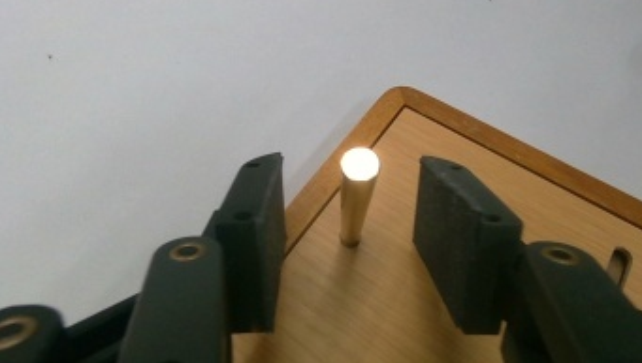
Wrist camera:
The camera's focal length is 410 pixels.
- estimated depth of the short brass peg at 358,200: 8 cm
- camera-nearest of pixel 609,17 and pixel 371,205: pixel 371,205
- pixel 232,117 vs pixel 511,177 farther: pixel 232,117
